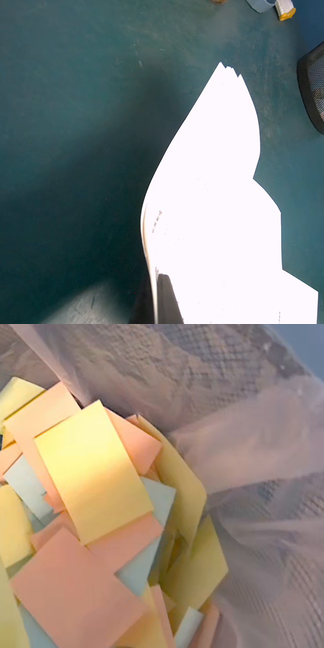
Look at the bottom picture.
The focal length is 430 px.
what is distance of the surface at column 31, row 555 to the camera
9.6 in
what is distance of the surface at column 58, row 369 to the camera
9.1 in
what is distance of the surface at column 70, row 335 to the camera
8.3 in
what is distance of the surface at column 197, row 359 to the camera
7.8 in
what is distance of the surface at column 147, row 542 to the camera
10.0 in
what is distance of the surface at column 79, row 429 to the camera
9.6 in
